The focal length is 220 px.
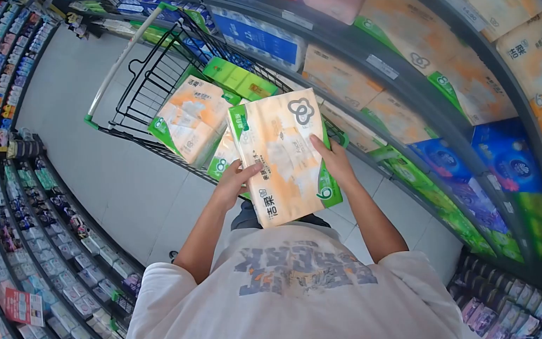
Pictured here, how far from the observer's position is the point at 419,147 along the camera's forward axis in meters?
0.798

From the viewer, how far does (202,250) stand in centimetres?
38.9

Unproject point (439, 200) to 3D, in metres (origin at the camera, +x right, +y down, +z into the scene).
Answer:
(1.078, 0.175, 1.061)

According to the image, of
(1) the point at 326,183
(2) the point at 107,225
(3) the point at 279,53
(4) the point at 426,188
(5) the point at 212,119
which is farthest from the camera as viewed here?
(2) the point at 107,225

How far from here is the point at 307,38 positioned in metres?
0.602

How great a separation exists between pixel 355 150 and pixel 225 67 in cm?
95.5

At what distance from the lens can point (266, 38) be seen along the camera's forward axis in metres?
0.733

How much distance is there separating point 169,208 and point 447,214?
6.748 feet

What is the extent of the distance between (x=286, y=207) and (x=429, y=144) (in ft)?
2.320

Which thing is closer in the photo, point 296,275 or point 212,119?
point 296,275

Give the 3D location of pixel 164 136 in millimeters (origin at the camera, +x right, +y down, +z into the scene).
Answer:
(-379, -123, 701)

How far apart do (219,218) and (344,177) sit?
0.270 meters

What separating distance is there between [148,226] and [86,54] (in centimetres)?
180.0

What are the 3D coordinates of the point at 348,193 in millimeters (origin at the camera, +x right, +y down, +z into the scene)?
(162, 48, 431)

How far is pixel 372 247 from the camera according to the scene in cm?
40.3

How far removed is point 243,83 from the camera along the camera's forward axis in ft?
2.430

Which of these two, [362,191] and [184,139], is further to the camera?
[184,139]

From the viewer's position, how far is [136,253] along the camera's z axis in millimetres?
1526

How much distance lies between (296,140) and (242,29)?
0.608m

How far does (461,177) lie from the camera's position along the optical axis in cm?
66.9

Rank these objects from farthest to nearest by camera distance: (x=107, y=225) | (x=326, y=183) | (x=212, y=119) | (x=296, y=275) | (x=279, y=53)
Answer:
1. (x=107, y=225)
2. (x=279, y=53)
3. (x=212, y=119)
4. (x=326, y=183)
5. (x=296, y=275)

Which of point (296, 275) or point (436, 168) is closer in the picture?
point (296, 275)

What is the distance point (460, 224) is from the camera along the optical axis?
3.591 feet
